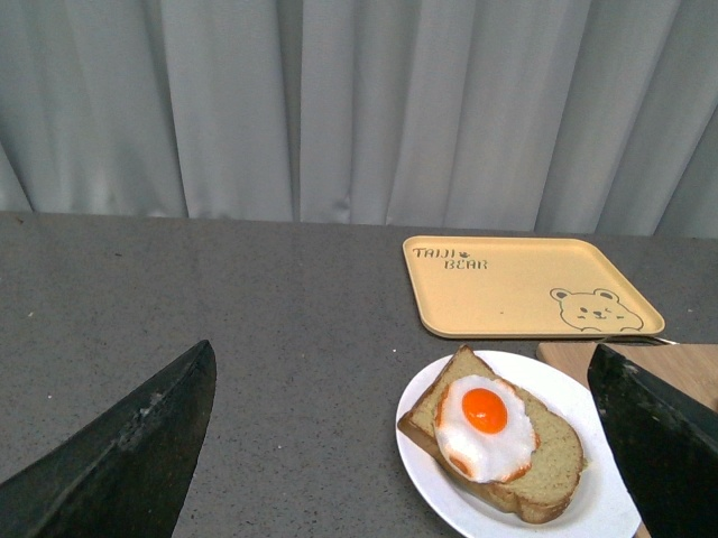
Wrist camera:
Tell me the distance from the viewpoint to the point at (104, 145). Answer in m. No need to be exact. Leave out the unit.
0.66
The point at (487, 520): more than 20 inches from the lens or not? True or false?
false
